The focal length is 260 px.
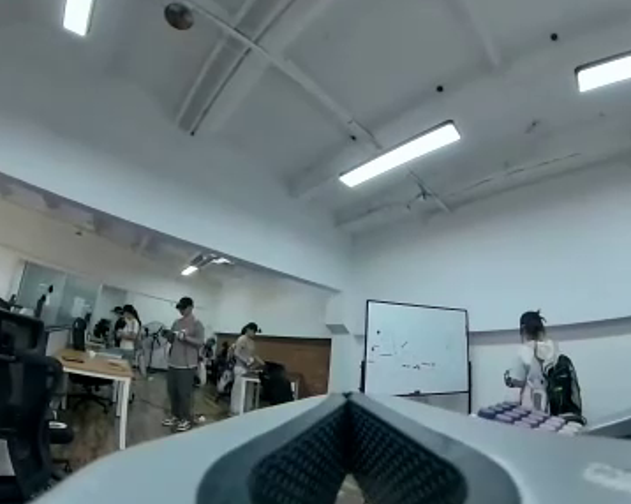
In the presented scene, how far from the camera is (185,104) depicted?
2464mm

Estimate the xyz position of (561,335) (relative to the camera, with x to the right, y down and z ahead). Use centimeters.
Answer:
(230.0, 76.9, 183.3)

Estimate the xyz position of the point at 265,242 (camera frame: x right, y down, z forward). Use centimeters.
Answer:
(-62.2, -12.3, 327.8)

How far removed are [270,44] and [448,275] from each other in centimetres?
294.9

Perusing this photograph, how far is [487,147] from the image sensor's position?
7.870 feet

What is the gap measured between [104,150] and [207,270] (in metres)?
3.93

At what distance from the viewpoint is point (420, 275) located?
318.9cm

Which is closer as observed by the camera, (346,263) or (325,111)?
(325,111)

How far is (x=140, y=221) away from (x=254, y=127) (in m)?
1.57

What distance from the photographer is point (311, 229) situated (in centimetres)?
379.9

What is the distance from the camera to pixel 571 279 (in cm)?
187.8

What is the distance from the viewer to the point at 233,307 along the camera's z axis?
616.9 cm

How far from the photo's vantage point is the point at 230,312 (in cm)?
617.8

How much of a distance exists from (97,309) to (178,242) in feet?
12.70

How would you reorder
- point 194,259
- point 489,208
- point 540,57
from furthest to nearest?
point 194,259, point 489,208, point 540,57

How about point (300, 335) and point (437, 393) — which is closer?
point (437, 393)

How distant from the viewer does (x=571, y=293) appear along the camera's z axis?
184.9cm

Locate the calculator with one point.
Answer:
(527, 418)
